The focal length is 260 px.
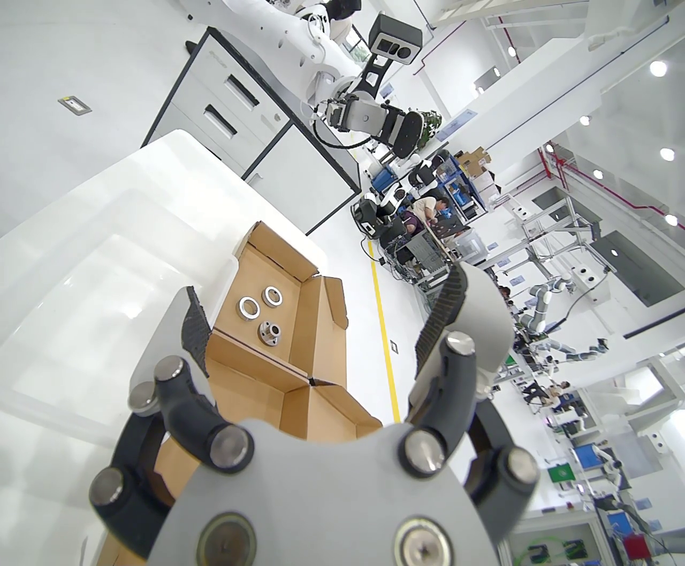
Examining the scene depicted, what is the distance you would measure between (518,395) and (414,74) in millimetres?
7773

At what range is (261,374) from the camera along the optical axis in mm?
461

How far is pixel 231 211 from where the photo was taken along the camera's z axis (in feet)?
2.197

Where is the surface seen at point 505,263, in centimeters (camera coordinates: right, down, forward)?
(334.8, -19.3, 485.6)

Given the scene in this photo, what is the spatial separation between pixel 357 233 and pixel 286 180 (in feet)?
8.603

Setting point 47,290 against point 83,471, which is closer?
point 83,471

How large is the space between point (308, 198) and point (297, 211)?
0.082m

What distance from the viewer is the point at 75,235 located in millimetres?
364

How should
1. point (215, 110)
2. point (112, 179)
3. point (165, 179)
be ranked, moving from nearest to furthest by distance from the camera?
point (112, 179) < point (165, 179) < point (215, 110)

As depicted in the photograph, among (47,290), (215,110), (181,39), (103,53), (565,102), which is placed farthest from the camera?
(565,102)

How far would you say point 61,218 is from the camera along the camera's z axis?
1.180 ft

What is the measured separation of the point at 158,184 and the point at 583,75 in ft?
19.432

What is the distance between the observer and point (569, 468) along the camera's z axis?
4860 mm

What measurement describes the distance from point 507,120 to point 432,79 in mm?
2940

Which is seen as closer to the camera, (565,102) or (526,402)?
(565,102)

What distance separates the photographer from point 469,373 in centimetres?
7.2

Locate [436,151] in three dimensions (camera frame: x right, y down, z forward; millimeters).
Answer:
(1822, -2117, 4420)

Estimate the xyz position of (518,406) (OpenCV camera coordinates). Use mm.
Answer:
(3895, 2770, 5145)

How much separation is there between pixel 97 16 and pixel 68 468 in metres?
3.504

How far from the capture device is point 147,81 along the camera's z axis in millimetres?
2078

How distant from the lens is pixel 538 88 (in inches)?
145.92

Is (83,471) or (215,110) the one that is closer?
(83,471)

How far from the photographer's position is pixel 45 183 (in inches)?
45.17
